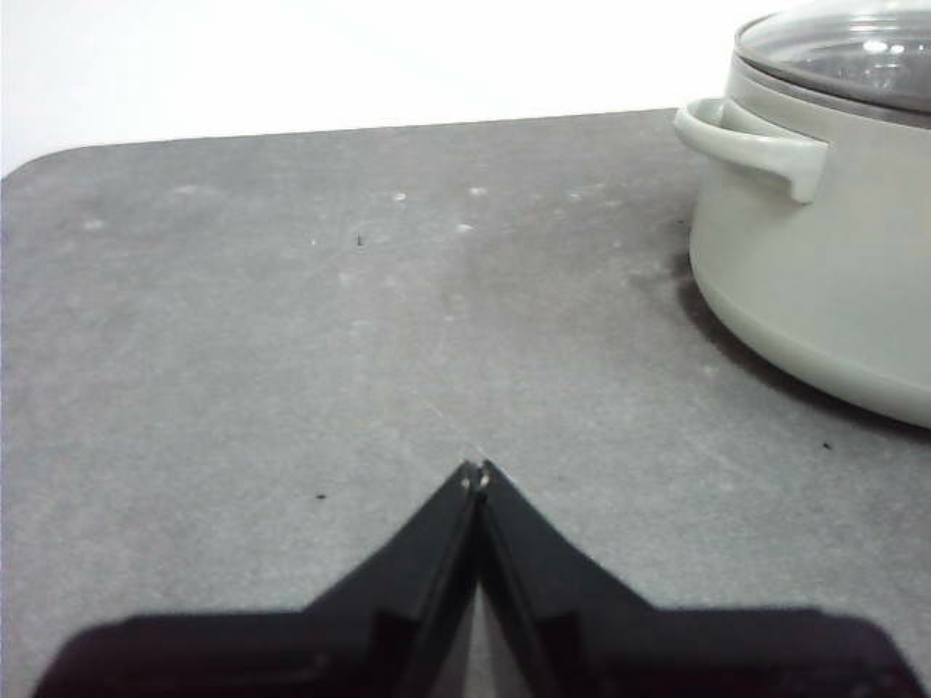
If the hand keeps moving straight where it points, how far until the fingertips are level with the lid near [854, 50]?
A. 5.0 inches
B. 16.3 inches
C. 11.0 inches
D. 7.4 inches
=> C
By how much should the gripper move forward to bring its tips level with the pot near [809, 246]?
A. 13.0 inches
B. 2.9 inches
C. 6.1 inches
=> C
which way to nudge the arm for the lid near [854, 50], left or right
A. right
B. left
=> A
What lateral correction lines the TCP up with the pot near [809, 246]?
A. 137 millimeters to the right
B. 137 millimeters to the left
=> A
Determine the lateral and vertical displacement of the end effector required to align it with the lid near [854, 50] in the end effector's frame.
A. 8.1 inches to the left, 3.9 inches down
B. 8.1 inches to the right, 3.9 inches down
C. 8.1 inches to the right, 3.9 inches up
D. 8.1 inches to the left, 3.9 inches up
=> C
